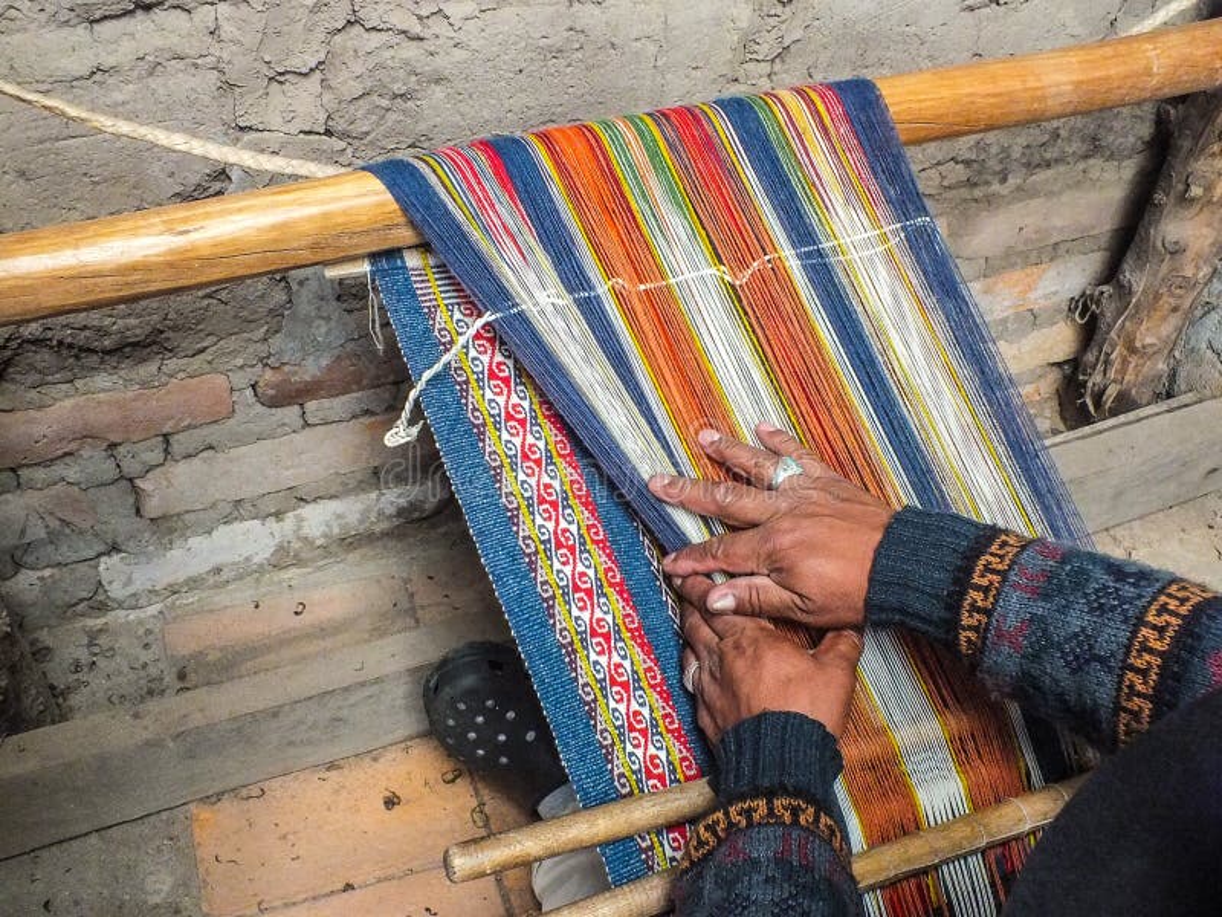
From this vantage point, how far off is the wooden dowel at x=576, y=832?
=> 108.5cm
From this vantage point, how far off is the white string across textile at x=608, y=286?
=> 120.2cm
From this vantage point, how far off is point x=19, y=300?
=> 109.7cm
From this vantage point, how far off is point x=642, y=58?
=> 150.5cm
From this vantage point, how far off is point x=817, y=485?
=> 117.4cm
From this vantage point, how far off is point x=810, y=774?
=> 106.3cm
